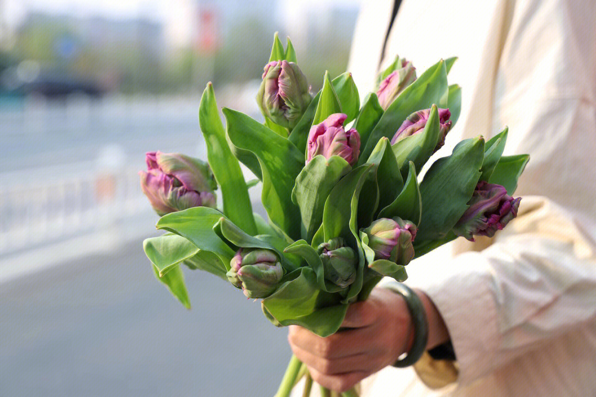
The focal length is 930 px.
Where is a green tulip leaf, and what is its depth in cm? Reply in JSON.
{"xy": [224, 165], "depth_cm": 81.1}
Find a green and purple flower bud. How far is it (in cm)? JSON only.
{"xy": [177, 182], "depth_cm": 77.6}
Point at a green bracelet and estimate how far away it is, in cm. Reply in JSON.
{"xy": [415, 321], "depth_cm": 93.6}
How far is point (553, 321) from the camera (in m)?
0.982
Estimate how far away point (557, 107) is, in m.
0.990
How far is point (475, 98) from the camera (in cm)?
102.6
